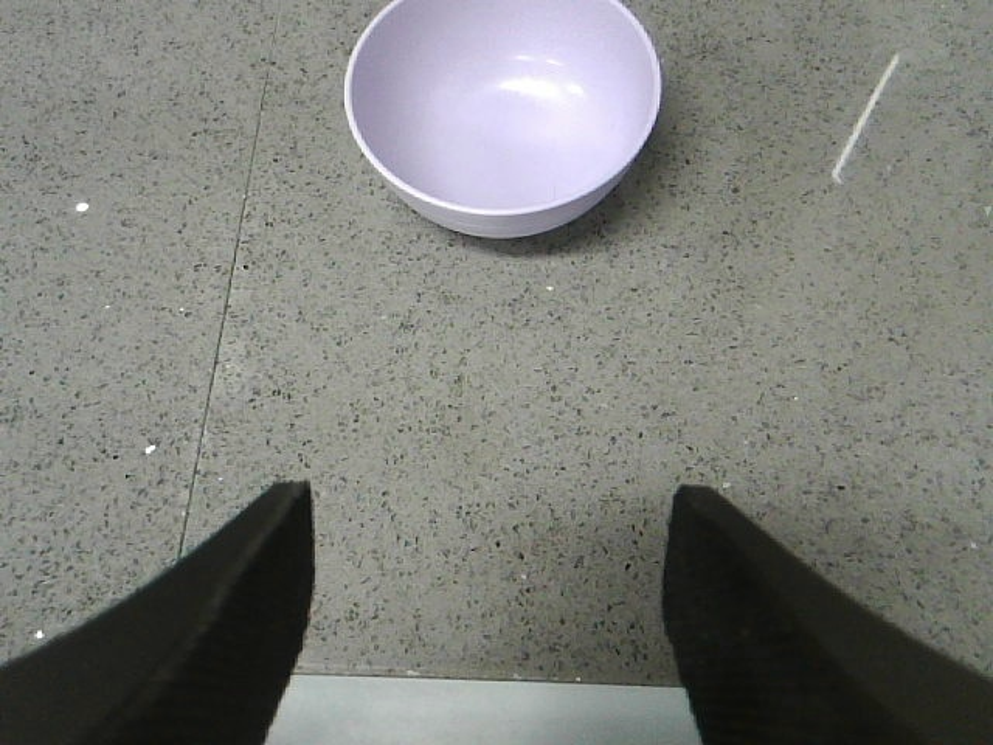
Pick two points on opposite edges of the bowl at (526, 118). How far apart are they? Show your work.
Physical size: about 12.6 cm
Edges: (348, 118), (655, 118)
Apparent size = 655 - 348 = 307 px
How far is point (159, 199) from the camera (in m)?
0.378
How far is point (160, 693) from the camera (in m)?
0.066
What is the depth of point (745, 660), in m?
0.090
